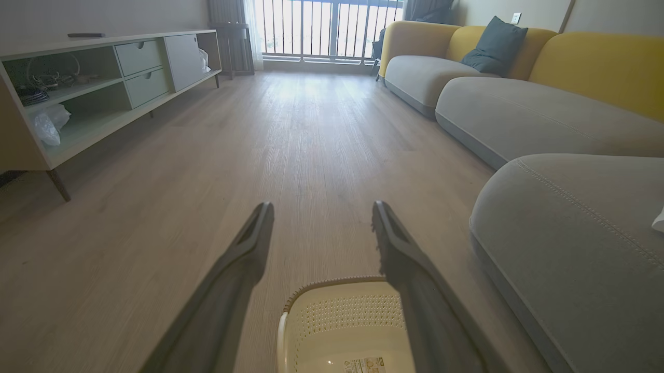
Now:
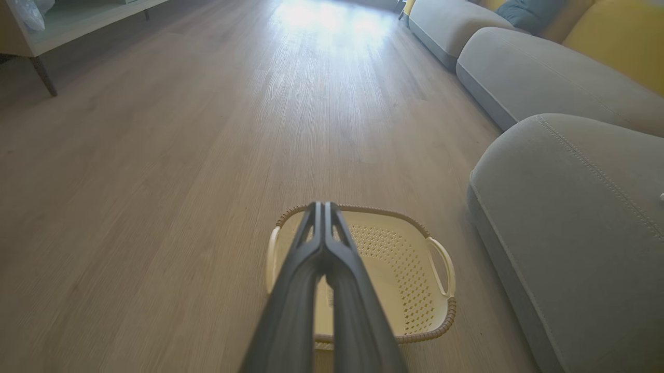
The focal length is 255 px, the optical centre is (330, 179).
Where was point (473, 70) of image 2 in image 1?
[452, 117]
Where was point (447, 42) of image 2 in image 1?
[423, 95]
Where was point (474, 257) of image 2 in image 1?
[493, 307]
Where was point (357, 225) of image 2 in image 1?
[365, 295]
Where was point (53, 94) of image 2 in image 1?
[66, 199]
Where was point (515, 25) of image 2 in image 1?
[482, 70]
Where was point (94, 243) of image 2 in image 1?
[106, 349]
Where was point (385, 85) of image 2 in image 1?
[373, 143]
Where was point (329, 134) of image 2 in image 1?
[327, 200]
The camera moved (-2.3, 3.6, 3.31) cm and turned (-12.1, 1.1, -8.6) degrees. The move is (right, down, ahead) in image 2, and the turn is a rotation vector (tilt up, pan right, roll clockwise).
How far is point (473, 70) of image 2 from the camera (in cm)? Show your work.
Match in image 1: (452, 117)
Lens distortion: small
With the camera's turn undone = (452, 117) rotated by (12.1, -1.1, 8.6) degrees = (467, 78)
Shift in y = 78 - 70 = 8 px, too small to triangulate
Depth ≈ 135.8 cm
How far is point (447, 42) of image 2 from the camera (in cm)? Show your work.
Match in image 1: (423, 95)
Lens distortion: small
With the camera's turn undone = (423, 95) rotated by (12.1, -1.1, 8.6) degrees = (443, 48)
Shift in y = 48 - 42 = 6 px, too small to triangulate
Depth ≈ 163.0 cm
